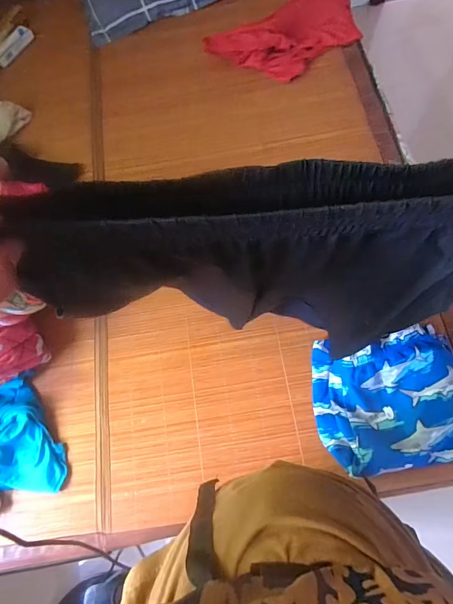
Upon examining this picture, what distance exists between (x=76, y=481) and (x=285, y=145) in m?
0.862

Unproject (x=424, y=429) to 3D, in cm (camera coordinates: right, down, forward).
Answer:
(31.9, 20.5, 56.8)

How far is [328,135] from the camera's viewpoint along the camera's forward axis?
0.842 meters

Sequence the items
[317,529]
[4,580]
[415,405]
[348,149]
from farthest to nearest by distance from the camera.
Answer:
[4,580]
[348,149]
[415,405]
[317,529]

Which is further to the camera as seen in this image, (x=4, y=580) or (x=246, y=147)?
(x=4, y=580)

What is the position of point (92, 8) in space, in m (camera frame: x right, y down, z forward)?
(-0.378, -0.829, 0.996)

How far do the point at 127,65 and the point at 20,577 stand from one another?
1.658m

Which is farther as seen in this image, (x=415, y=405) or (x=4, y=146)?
(x=4, y=146)

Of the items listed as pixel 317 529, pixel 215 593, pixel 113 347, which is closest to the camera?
pixel 215 593

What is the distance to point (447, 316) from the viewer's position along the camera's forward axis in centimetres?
67.8

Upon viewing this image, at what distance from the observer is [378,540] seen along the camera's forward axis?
0.281 metres

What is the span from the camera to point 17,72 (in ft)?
3.205

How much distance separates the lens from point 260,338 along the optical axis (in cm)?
71.1

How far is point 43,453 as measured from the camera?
0.650 m

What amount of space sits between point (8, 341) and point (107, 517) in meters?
0.361

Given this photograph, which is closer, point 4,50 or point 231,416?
point 231,416

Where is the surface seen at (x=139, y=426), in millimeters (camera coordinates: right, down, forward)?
(-167, 237, 673)

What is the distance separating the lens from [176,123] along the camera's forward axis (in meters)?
0.922

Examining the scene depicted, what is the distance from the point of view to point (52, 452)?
652mm

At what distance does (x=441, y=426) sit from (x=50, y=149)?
1044mm

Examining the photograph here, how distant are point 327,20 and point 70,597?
5.579 feet

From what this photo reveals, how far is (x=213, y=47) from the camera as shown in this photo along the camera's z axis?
0.916m

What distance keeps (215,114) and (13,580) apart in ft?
5.252
